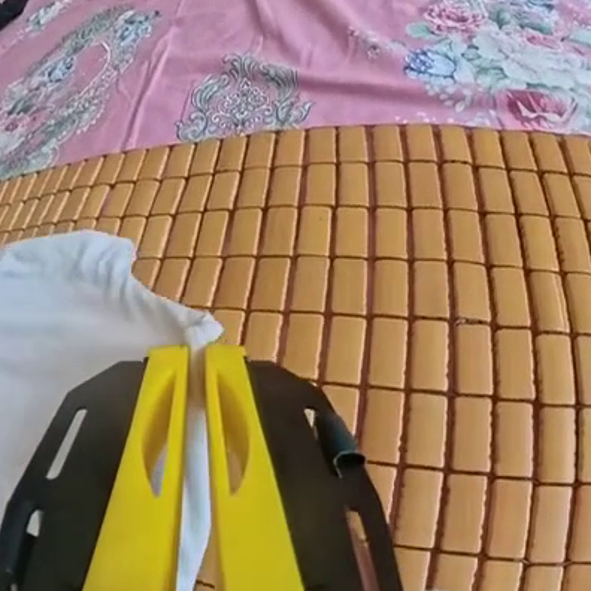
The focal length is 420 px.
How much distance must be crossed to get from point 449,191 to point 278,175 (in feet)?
0.418

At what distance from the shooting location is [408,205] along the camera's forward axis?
29.3 centimetres

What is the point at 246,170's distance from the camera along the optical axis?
0.332 metres

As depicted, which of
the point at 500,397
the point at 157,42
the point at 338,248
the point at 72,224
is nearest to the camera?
the point at 500,397

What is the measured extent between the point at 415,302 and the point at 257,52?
0.328m

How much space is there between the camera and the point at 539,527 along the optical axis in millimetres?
185

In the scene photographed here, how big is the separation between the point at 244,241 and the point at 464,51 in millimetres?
296

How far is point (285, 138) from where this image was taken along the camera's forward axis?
0.342 m

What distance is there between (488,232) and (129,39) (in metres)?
0.537

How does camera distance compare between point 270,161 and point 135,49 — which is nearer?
point 270,161

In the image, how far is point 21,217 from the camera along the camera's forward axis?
37.2 centimetres

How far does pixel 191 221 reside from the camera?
1.043ft

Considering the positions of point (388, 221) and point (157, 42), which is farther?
point (157, 42)

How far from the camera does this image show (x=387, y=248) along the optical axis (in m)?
0.278

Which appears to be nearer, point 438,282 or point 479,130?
point 438,282

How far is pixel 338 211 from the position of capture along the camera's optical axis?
29.8cm

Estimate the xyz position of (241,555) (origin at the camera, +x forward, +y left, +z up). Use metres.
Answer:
(0.060, 0.007, -0.042)

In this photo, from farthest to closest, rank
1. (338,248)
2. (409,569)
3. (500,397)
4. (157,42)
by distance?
(157,42), (338,248), (500,397), (409,569)

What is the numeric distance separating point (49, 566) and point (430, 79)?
418 mm

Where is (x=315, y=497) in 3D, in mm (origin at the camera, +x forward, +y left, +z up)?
(72, -5, -37)

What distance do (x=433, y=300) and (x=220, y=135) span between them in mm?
239

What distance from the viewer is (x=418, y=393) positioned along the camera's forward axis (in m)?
0.231

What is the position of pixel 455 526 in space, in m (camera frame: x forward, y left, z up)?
(0.193, -0.089, -0.114)
